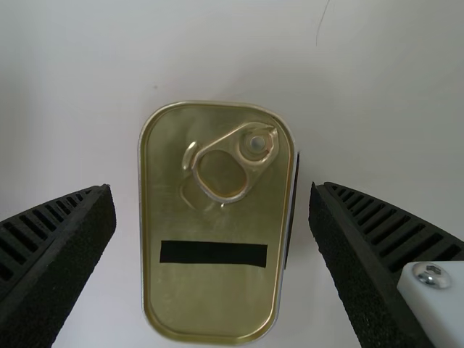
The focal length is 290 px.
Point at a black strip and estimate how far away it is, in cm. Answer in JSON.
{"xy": [176, 251], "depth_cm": 11.5}
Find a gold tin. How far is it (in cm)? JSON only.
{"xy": [218, 162], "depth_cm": 10.6}
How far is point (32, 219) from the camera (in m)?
0.085
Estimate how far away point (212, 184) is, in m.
0.108
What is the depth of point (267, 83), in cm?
14.1
